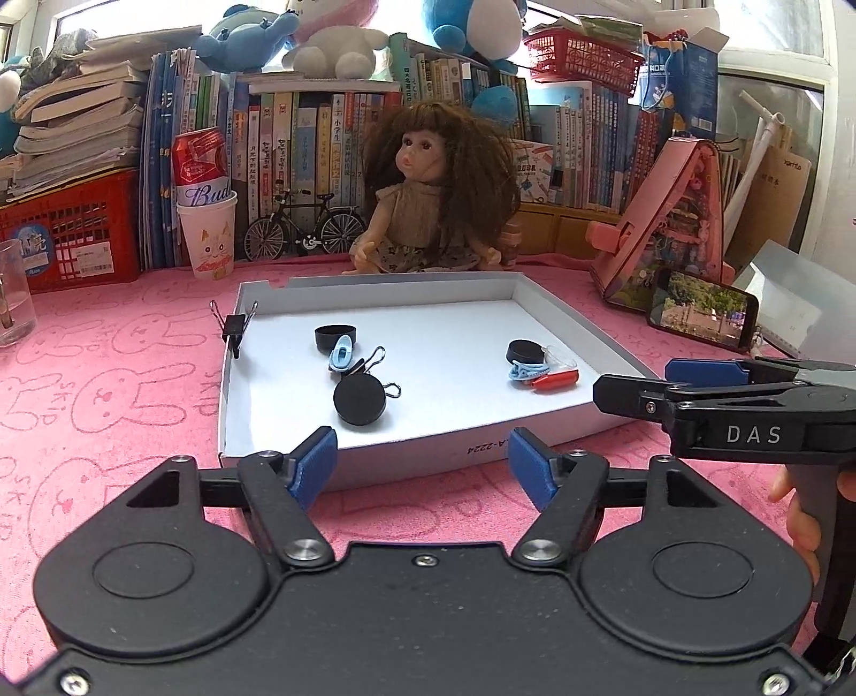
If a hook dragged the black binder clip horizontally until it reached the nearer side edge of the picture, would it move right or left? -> left
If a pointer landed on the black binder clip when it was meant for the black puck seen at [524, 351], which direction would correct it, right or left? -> right
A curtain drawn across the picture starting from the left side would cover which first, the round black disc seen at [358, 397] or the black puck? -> the round black disc
